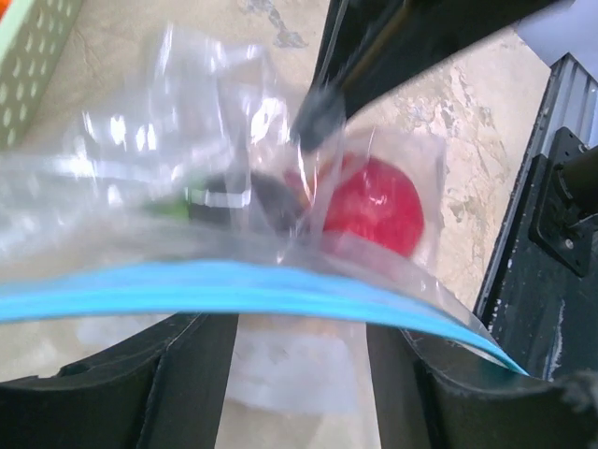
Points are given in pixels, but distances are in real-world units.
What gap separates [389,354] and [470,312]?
21.3cm

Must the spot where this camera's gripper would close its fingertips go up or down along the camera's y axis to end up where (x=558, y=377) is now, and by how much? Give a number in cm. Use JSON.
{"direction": "down", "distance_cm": 9.3}

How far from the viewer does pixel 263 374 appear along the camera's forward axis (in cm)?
21.4

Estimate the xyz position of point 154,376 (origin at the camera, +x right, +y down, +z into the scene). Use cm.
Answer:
(-2.6, 2.8, 7.4)

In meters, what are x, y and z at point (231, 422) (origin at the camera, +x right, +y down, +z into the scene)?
(-0.033, 0.098, 0.200)

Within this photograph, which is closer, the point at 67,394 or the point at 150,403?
the point at 67,394

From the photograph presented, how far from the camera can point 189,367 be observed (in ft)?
0.30

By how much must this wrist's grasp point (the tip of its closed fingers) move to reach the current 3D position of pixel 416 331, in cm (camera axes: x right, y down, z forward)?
(2.7, 0.1, -5.2)

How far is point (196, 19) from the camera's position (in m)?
0.30

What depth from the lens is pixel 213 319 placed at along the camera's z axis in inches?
4.48

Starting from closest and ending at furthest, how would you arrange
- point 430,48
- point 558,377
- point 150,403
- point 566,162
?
point 150,403 < point 430,48 < point 558,377 < point 566,162

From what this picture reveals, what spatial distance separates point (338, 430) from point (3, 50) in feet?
0.74

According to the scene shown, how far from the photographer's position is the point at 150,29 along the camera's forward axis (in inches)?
10.87

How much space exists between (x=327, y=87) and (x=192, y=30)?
0.604 ft

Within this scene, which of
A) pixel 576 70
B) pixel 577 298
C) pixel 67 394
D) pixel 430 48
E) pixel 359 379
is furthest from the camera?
pixel 576 70

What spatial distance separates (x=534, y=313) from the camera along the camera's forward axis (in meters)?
0.32

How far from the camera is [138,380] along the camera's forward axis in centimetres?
6.8

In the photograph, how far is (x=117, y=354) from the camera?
0.276ft

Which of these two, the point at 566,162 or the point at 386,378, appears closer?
the point at 386,378

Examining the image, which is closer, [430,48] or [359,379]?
[430,48]

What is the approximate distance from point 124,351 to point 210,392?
3.4 centimetres

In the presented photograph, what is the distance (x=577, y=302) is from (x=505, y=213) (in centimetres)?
10.1

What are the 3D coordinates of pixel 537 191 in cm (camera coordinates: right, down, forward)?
(24.4, -3.4, 39.7)

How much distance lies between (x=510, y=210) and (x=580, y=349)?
0.433 feet

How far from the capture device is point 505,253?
341mm

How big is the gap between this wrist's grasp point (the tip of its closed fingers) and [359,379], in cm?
11.7

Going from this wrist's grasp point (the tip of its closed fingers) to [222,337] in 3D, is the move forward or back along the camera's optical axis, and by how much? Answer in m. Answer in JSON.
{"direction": "back", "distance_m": 0.025}
